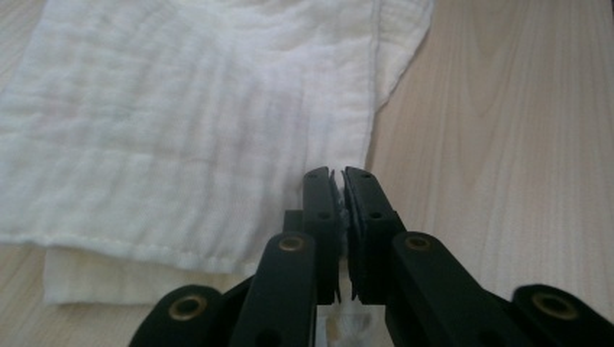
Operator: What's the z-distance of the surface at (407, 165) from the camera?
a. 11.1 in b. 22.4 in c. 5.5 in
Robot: c.
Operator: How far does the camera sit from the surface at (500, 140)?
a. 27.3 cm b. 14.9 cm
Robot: b.
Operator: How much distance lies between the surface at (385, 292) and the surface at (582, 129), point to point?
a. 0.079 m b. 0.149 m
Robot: b.
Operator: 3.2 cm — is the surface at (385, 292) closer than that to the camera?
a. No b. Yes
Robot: a.
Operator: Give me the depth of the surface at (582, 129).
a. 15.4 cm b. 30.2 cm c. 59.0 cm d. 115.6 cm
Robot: a.
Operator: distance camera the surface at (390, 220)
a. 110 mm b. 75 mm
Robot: b.
